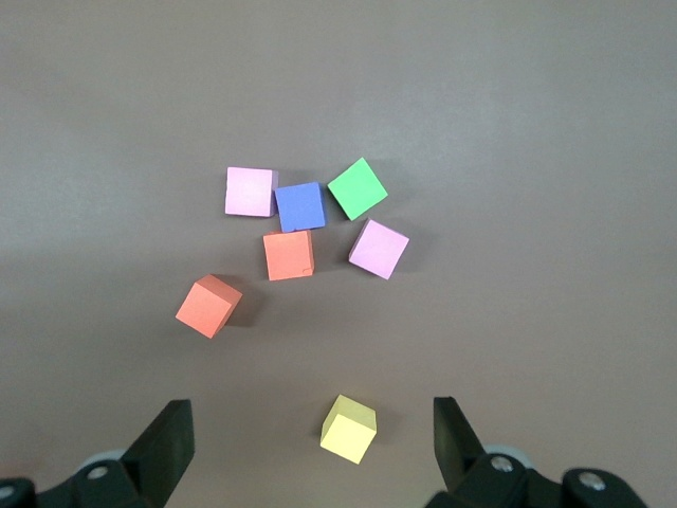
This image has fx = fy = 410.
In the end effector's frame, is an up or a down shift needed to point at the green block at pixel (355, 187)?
up
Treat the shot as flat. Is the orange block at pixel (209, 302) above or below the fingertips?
above
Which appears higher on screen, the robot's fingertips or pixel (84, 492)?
the robot's fingertips
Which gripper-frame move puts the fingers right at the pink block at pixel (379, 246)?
0.065 metres to the right, 0.028 metres up, 0.390 metres forward
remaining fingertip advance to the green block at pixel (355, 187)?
about 0.387 metres
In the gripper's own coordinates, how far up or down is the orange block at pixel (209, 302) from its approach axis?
0.051 metres down
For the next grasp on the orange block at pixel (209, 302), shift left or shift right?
left
